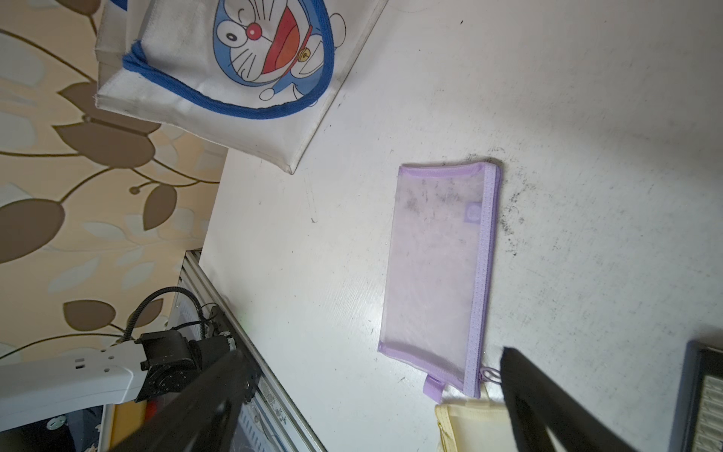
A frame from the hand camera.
1. What's the image-vertical offset of the bag located at [224, 63] from the gripper's line in the wrist camera?
1. up 10.9 cm 2. down 10.9 cm
1
2. How far ahead along the tool axis is the bag located at [224, 63] from the TCP?
1. 25.2 cm 2. 48.1 cm
1
3. Is the bag located at [224, 63] leftwards compared to the claw?
1. No 2. Yes
2
